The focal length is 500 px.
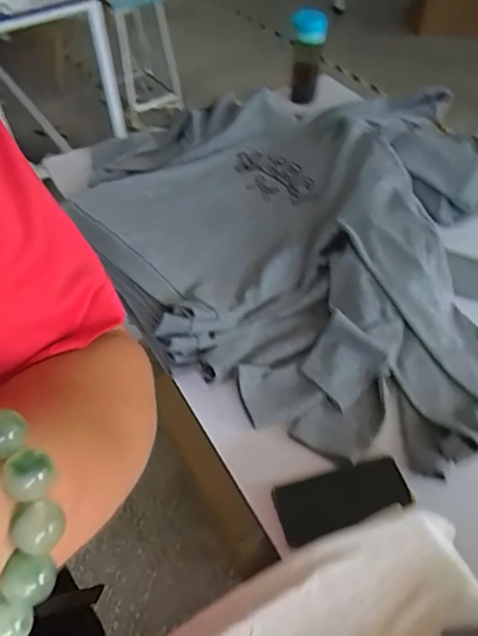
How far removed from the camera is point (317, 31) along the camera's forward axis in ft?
4.089

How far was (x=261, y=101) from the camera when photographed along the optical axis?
1.093 metres

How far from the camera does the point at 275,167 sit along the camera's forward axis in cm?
104.0

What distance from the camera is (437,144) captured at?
966 mm

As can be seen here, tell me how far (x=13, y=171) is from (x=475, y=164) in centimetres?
82.0

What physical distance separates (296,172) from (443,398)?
53.6cm

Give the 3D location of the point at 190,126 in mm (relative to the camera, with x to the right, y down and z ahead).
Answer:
(-110, -432, 1145)

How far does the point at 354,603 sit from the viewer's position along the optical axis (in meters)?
0.454

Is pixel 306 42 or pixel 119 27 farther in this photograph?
pixel 119 27

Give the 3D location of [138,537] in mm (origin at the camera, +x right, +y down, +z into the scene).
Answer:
(-268, 584, 1323)

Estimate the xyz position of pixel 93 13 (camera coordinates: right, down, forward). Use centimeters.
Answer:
(-60.3, -126.4, 211.4)

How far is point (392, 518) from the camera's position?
0.496 m

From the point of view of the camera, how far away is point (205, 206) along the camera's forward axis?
3.437 feet

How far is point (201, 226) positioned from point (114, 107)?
160.9 centimetres

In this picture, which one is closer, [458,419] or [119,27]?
[458,419]

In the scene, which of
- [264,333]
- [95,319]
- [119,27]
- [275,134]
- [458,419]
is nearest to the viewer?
[95,319]

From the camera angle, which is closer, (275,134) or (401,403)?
(401,403)

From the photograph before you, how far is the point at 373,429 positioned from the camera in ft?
2.254

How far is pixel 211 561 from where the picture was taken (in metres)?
1.250

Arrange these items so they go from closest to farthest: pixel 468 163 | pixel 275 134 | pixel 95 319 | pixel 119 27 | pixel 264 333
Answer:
pixel 95 319
pixel 264 333
pixel 468 163
pixel 275 134
pixel 119 27

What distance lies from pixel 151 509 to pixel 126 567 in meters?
0.154

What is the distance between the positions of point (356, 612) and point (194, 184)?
86.1 cm

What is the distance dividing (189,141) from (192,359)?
0.609 m
